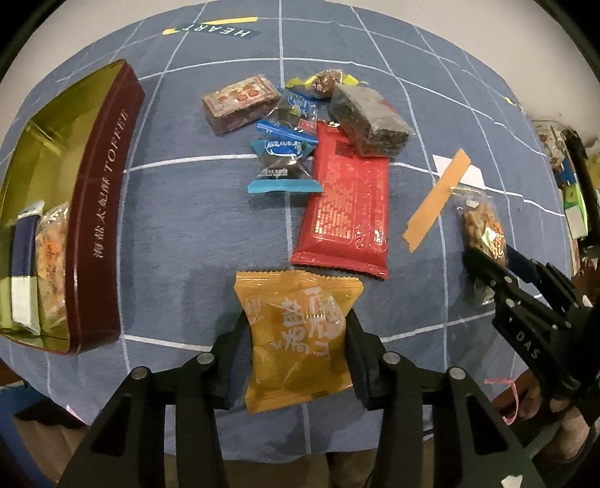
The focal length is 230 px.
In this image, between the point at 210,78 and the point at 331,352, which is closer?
the point at 331,352

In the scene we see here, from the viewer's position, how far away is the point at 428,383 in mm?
64

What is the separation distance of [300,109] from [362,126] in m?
0.045

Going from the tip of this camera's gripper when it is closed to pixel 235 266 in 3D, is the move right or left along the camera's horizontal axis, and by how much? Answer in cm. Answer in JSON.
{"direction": "left", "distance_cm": 3.9}

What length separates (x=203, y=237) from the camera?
0.137 meters

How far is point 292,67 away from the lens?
16.9cm

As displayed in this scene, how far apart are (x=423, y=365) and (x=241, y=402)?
133mm

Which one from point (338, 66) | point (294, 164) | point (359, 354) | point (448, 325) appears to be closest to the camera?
point (359, 354)

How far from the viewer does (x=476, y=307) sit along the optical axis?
0.512 ft

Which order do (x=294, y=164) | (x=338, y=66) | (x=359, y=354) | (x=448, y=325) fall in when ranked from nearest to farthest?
(x=359, y=354) → (x=294, y=164) → (x=448, y=325) → (x=338, y=66)

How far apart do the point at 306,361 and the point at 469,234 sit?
0.544 ft

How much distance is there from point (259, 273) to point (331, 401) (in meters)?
0.097

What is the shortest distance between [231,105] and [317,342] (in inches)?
6.07

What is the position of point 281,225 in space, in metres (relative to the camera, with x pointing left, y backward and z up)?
(0.011, -0.145, 0.019)

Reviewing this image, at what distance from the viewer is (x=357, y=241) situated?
0.445 ft

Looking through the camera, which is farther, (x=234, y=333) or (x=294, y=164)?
(x=294, y=164)

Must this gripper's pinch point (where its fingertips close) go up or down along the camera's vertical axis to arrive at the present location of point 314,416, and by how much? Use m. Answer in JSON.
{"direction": "down", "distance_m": 0.071}

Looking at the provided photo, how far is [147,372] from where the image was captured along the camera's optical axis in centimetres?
6.3

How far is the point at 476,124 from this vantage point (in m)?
0.194

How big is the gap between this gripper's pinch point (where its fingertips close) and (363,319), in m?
0.044

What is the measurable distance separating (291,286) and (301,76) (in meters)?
0.191

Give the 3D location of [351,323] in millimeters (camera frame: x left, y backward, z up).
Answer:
(-24, -101, -31)

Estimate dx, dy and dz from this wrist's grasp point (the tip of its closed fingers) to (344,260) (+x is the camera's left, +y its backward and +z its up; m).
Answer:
(-0.028, -0.007, 0.031)

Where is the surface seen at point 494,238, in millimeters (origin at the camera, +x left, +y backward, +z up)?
(-165, -143, 14)

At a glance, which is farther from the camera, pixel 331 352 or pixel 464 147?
pixel 464 147

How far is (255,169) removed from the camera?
14.8 cm

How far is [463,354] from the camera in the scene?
14.8 centimetres
